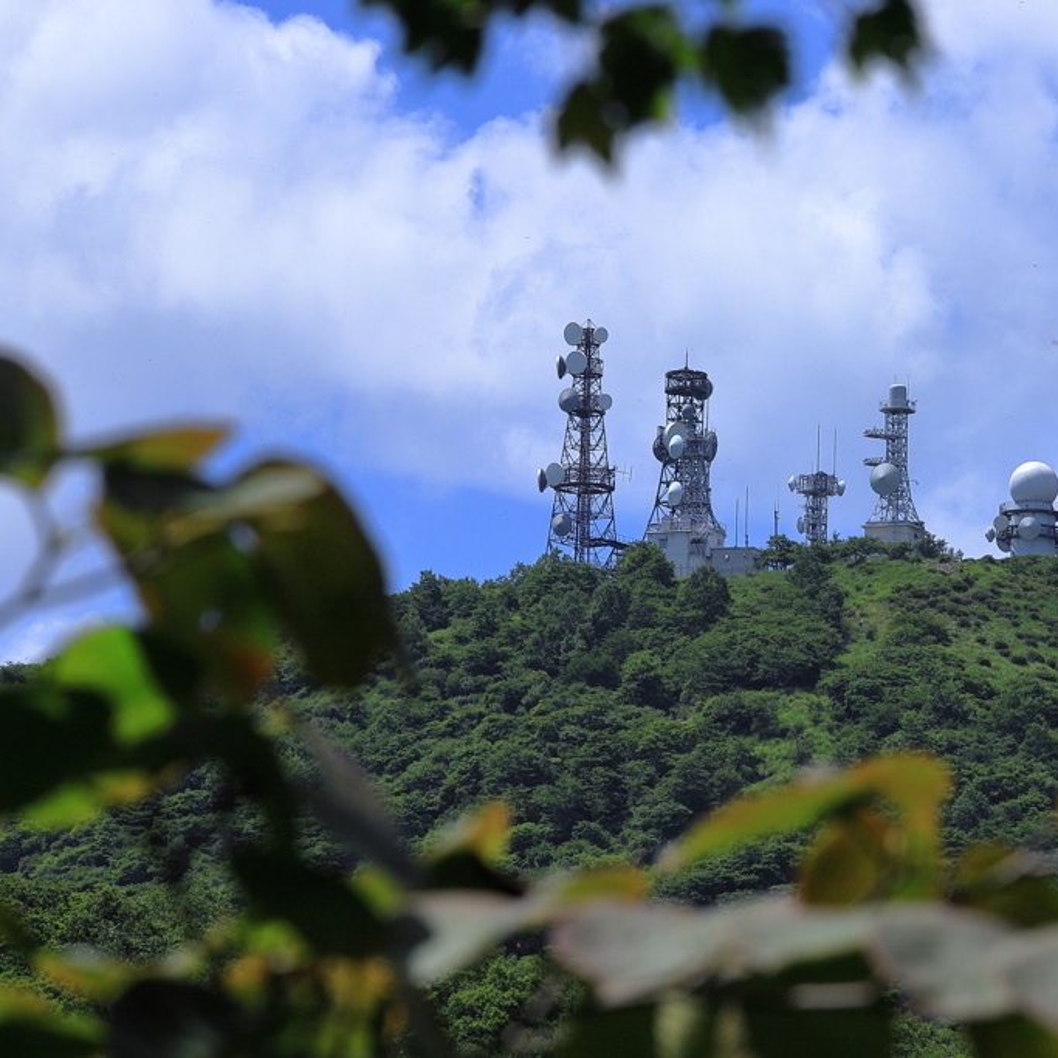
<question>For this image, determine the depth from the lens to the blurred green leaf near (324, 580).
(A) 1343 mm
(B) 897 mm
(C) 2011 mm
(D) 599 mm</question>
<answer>(D) 599 mm</answer>
